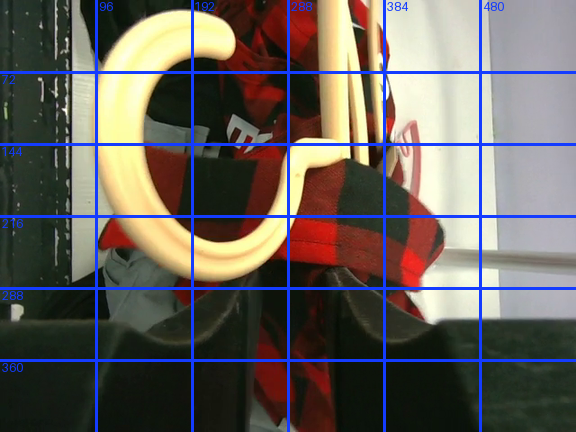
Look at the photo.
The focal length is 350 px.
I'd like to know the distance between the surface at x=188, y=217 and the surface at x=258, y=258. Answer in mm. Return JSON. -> {"result_mm": 40}
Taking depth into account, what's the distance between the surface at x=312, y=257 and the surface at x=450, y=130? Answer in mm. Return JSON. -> {"result_mm": 585}
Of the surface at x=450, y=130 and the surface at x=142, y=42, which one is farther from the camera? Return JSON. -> {"result": "surface at x=450, y=130"}
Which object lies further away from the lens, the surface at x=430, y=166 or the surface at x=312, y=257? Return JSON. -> {"result": "surface at x=430, y=166"}
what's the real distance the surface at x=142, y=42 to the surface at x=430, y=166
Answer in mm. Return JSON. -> {"result_mm": 565}
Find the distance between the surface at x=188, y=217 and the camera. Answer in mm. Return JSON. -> {"result_mm": 133}
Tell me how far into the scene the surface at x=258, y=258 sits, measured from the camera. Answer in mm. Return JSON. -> {"result_mm": 108}
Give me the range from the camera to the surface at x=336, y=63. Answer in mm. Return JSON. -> {"result_mm": 128}
